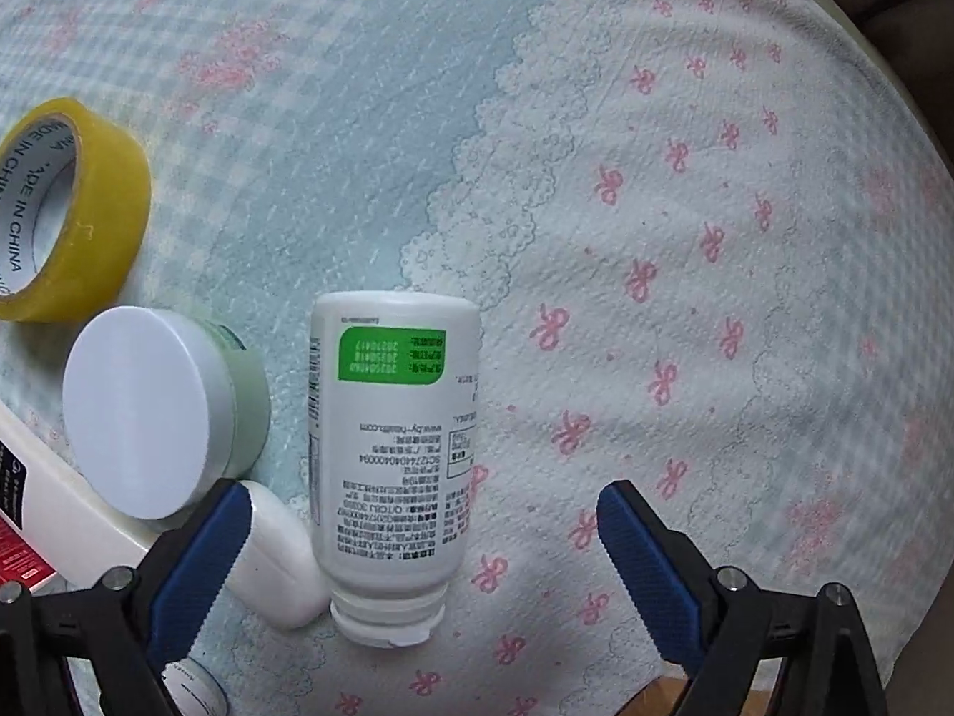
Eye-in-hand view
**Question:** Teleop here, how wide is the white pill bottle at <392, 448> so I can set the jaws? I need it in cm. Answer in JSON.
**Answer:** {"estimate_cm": 4.6}

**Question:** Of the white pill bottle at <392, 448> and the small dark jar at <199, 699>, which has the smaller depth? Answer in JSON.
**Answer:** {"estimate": "white pill bottle"}

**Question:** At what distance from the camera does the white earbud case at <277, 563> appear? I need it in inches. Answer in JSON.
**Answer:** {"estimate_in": 5.3}

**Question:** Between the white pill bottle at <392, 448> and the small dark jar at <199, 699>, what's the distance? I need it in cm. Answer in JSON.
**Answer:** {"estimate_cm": 16.6}

